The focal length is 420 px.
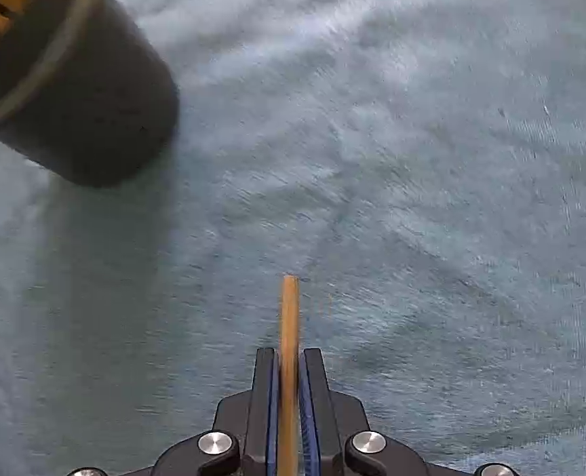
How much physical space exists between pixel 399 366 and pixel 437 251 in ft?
0.146

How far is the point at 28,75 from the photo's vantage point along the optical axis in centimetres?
10.4

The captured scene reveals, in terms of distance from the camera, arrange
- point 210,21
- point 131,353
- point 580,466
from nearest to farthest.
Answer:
point 580,466 < point 131,353 < point 210,21

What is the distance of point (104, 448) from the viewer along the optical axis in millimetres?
153

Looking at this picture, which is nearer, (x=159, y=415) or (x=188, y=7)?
(x=159, y=415)

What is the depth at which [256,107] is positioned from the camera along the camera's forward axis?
179mm

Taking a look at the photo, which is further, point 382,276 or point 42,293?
point 42,293

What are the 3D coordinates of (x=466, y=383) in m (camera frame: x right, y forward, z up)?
(0.062, 0.134, -0.052)

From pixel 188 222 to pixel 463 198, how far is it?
11.2cm

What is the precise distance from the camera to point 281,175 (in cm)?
16.8

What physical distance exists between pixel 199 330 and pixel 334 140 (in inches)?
3.71

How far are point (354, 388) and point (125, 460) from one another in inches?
4.07

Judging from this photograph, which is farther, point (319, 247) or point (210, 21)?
point (210, 21)

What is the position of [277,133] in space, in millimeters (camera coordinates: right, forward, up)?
(-7, 174, 45)

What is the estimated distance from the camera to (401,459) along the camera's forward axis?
0.232 feet

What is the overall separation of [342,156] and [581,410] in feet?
0.459

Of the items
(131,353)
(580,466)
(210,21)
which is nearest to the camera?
(580,466)

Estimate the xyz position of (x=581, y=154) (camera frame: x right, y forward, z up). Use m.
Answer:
(0.123, 0.144, 0.036)

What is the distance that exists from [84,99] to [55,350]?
0.119 metres

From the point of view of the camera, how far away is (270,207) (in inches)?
6.53

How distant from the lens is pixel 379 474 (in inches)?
2.73

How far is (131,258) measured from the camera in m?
0.173

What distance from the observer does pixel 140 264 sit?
17.1cm
